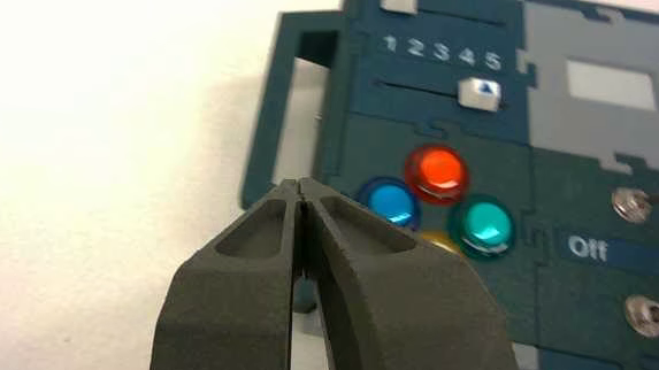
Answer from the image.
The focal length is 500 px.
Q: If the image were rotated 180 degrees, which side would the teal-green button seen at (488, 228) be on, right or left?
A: Left.
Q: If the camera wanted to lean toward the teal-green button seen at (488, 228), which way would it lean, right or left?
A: Right.
